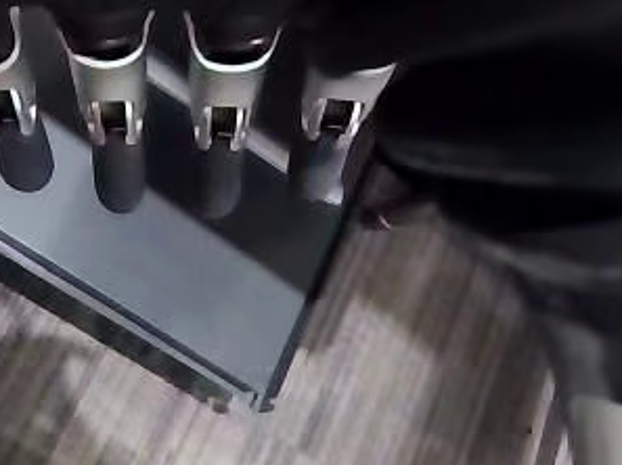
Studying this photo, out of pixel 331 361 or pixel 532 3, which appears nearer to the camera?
pixel 532 3

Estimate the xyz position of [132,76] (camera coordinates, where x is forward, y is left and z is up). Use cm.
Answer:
(13.4, 3.6, 3.1)

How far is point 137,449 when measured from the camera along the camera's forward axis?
0.585 metres

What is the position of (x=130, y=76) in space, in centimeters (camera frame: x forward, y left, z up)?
(13.4, 3.7, 3.2)

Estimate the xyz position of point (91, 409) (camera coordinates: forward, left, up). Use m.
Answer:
(0.572, 0.208, -0.166)

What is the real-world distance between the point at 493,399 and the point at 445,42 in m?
0.846

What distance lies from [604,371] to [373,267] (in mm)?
708

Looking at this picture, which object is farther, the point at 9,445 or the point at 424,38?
the point at 9,445

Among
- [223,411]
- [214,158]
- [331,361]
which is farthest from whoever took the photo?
[331,361]

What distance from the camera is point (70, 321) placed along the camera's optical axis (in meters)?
0.585

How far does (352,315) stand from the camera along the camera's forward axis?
767mm

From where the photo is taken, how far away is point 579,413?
0.108 metres

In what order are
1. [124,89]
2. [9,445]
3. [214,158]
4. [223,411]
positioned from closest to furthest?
1. [124,89]
2. [214,158]
3. [9,445]
4. [223,411]

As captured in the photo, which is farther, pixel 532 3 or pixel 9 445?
pixel 9 445

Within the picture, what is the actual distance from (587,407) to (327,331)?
642 mm

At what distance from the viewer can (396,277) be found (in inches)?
32.23

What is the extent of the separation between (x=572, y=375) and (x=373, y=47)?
0.059 m

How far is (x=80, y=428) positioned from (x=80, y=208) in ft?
0.740

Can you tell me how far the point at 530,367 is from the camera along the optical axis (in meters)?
0.904

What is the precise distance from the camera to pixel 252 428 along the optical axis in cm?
65.7

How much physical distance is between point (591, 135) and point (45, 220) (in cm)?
43.9

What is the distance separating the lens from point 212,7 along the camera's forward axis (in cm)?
8.0

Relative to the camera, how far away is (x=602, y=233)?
0.078m
